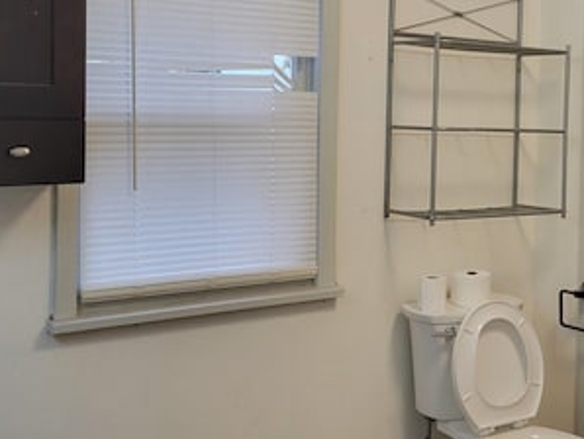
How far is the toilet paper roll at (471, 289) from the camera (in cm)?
291.6
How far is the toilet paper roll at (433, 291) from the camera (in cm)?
283.8
